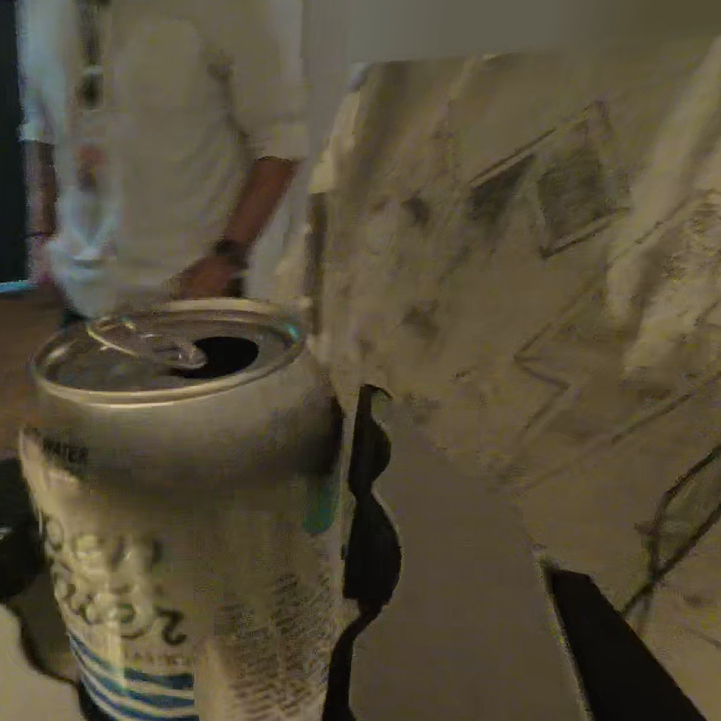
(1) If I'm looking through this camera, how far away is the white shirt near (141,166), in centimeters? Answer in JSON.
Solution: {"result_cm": 124}
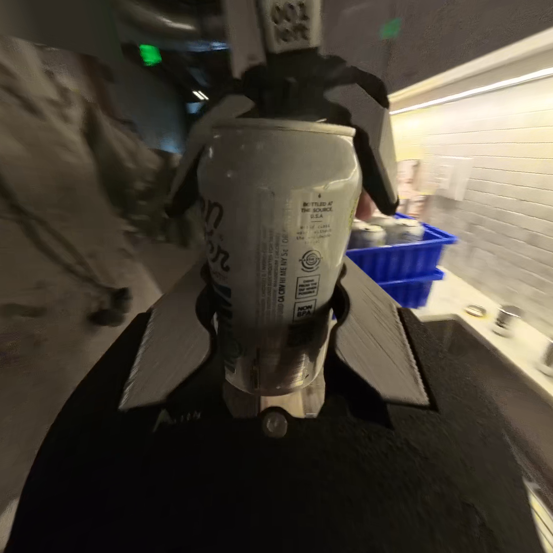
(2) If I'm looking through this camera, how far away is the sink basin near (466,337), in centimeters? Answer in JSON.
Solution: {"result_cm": 56}
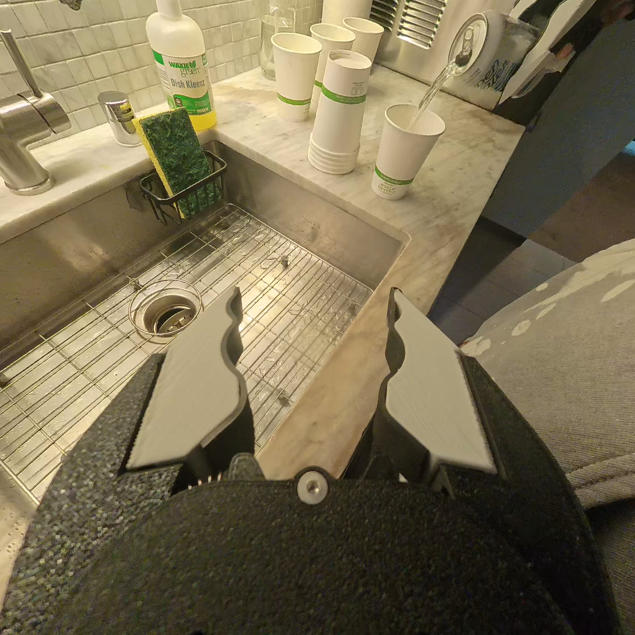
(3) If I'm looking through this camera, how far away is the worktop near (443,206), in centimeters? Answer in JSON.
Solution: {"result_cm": 47}
